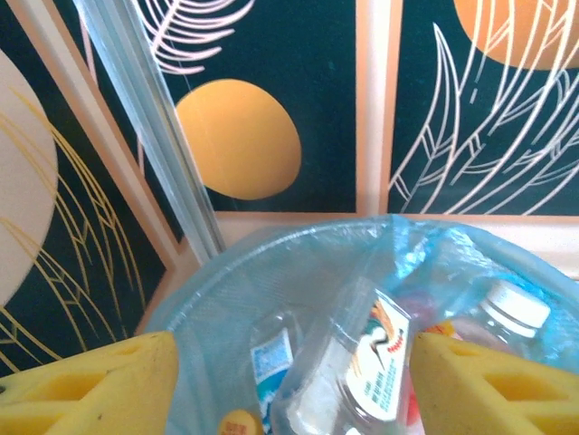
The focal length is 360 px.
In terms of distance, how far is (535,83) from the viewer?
1.149 feet

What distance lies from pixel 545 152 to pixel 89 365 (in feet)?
1.567

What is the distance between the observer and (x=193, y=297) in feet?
0.761

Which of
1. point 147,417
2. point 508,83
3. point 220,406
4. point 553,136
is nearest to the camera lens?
point 147,417

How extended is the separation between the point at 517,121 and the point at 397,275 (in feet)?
0.850

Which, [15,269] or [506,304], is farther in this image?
[15,269]

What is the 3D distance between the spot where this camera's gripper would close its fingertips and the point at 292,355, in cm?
16.2

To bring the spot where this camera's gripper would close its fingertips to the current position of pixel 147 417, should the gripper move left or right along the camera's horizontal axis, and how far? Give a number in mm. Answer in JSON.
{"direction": "left", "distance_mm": 32}

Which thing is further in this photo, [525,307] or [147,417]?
[525,307]

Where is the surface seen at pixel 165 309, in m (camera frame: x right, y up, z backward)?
(-0.078, -0.057, -0.227)

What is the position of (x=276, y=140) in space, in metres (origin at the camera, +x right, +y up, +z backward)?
(-0.014, 0.098, -0.446)

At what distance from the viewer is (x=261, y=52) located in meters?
0.371

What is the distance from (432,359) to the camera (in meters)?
0.080

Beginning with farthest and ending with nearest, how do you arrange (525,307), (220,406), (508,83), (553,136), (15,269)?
1. (553,136)
2. (508,83)
3. (15,269)
4. (220,406)
5. (525,307)

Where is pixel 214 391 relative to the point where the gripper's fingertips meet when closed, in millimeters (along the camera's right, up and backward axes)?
(-49, -77, -137)

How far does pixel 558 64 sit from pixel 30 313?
0.520m

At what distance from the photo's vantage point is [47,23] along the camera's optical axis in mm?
298

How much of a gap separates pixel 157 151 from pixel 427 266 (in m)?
0.344

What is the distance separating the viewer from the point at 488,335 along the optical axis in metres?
0.217

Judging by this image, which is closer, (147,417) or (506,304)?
(147,417)

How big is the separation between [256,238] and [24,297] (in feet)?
0.643

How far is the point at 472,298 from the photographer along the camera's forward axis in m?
0.231

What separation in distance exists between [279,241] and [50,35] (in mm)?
263

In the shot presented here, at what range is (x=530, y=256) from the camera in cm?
21.8

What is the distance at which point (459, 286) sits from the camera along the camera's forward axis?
0.781 ft

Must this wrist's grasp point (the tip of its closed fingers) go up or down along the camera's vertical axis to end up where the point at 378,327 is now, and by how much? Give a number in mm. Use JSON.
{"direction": "down", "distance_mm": 30}

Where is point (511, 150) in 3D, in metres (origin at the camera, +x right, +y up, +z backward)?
(0.256, 0.078, -0.405)
